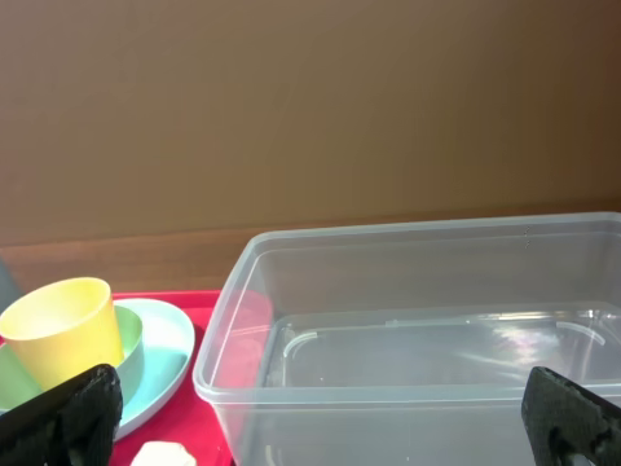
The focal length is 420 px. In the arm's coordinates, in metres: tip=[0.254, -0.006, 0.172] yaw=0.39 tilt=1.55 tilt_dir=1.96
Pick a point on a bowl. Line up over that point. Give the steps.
Bowl: at (8, 387)
Going straight down, the gripper lands: below the image
Gap right in the image ≈ -0.244 m
Gap up in the image ≈ 0.153 m
Image right, in the arm's axes = (cos(yaw), sin(yaw)) = (cos(0.39), sin(0.39)) = (0.925, 0.380)
Image up, in the arm's axes = (-sin(yaw), cos(yaw)) = (-0.380, 0.925)
Move = gap right × image right + gap up × image up = -0.244 × (0.925, 0.380) + 0.153 × (-0.380, 0.925) = (-0.284, 0.049) m
New position = tip + move = (0.254, -0.006) + (-0.284, 0.049) = (-0.030, 0.043) m
Length of the move = √((-0.284)² + 0.049²) = 0.288 m
Lined up to begin with (within 0.02 m)? 0.288 ≥ 0.02, so no
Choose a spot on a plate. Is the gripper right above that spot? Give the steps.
Plate: at (166, 322)
Going straight down, the gripper lands: below the image
Gap right in the image ≈ -0.165 m
Gap up in the image ≈ 0.249 m
Image right, in the arm's axes = (cos(yaw), sin(yaw)) = (cos(0.39), sin(0.39)) = (0.925, 0.380)
Image up, in the arm's axes = (-sin(yaw), cos(yaw)) = (-0.380, 0.925)
Move = gap right × image right + gap up × image up = -0.165 × (0.925, 0.380) + 0.249 × (-0.380, 0.925) = (-0.247, 0.168) m
New position = tip + move = (0.254, -0.006) + (-0.247, 0.168) = (0.007, 0.162) m
Length of the move = √((-0.247)² + 0.168²) = 0.299 m
Lined up (within 0.02 m)? 0.299 ≥ 0.02, so no
